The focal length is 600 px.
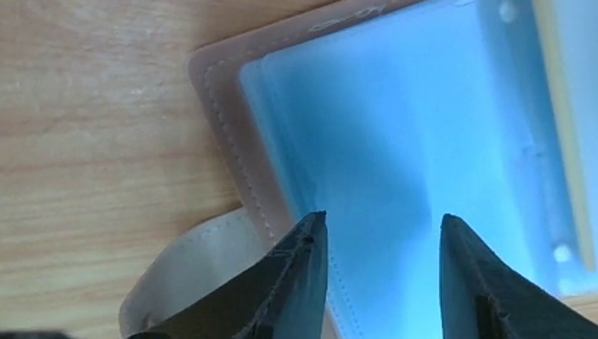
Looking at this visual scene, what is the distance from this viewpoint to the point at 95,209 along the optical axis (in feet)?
0.52

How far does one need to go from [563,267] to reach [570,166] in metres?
0.03

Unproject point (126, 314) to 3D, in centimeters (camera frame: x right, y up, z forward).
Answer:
(-3.5, -3.0, 13.0)

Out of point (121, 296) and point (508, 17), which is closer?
point (508, 17)

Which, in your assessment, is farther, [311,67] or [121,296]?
[121,296]

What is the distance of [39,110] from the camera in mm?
150

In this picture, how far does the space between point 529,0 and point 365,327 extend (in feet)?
0.32

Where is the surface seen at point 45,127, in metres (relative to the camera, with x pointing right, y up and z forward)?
(-0.059, 0.010, 0.151)

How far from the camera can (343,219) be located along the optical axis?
6.30 inches

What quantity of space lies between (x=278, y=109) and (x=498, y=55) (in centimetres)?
5.7

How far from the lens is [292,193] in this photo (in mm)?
159

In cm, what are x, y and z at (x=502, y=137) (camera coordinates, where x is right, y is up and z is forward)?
(5.4, 0.8, 15.4)

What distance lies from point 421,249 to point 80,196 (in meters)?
0.09

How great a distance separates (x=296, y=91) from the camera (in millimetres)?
149

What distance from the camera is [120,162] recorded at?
0.509 ft

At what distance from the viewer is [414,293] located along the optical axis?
16.8 centimetres

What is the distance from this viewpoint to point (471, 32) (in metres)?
0.15

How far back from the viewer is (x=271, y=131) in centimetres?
15.4

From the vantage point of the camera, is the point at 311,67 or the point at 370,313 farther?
the point at 370,313

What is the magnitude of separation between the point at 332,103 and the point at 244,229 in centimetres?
4.1

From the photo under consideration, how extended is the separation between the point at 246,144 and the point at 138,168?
2.7 centimetres
